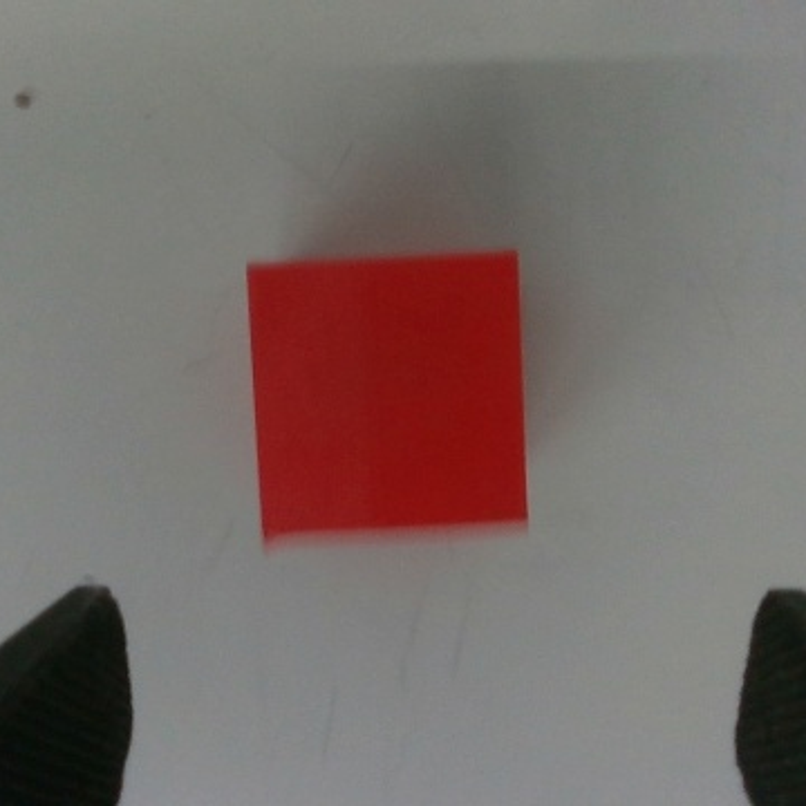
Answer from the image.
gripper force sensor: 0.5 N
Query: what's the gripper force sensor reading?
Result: 0.5 N
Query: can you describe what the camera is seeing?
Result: a red, square-looking block sits on a plain pale grey surface with faint scratches and a small dark spot near the top left. two dark, ridged gripper fingers poke in at the bottom corners, and soft shadows fall around the block.
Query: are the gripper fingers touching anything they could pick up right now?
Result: no, they aren't
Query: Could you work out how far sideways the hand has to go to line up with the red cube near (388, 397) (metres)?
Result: My estimate is 0.004 metres left.
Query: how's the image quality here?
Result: it's a bit dim and soft, with some blur along the edges.
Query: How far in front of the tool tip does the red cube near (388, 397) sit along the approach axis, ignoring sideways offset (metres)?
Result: Around 0.064 metres to go.
